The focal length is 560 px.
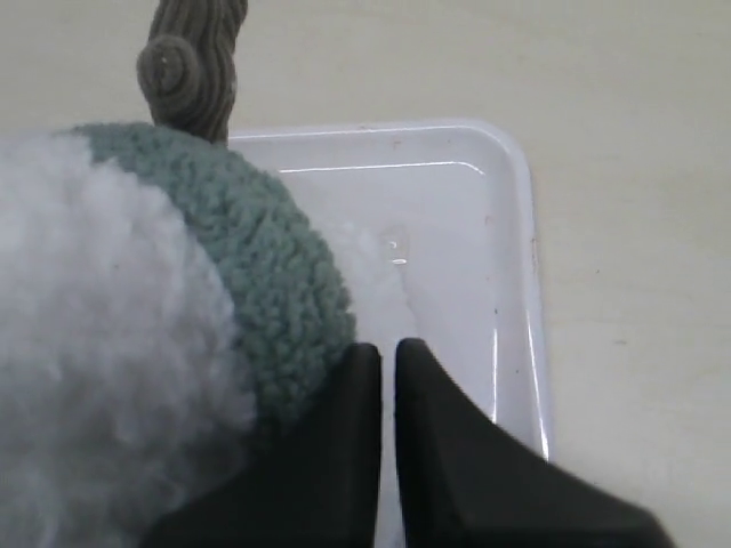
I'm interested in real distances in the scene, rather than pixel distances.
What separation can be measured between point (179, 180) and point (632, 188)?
0.693 feet

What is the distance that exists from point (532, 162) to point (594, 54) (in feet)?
0.206

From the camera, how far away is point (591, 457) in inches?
8.55

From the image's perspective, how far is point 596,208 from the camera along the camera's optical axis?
245mm

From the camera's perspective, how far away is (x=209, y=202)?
0.310ft

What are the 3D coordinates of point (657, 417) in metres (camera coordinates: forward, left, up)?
(0.219, -0.113, -0.064)

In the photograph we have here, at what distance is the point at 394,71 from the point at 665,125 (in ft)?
0.412

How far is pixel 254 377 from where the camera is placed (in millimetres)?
93

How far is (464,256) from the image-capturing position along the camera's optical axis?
0.246 metres

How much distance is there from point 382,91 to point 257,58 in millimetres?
68

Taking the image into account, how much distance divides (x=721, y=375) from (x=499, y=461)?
19.6 cm

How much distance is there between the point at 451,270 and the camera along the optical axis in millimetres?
245

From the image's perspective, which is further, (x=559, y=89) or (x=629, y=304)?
(x=559, y=89)

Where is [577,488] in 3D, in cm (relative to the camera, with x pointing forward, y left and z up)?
(6.2, -2.3, -2.6)

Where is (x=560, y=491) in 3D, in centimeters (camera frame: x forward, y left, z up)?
(6.1, -2.1, -2.6)

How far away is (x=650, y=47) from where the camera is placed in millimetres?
265

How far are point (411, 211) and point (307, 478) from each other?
195 millimetres

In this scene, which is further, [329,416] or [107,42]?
[107,42]

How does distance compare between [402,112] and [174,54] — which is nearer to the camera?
[174,54]

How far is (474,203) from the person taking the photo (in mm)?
251

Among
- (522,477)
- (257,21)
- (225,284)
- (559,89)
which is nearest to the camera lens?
(522,477)

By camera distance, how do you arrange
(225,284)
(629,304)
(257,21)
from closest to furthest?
(225,284), (629,304), (257,21)

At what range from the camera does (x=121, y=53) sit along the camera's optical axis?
29.9 cm
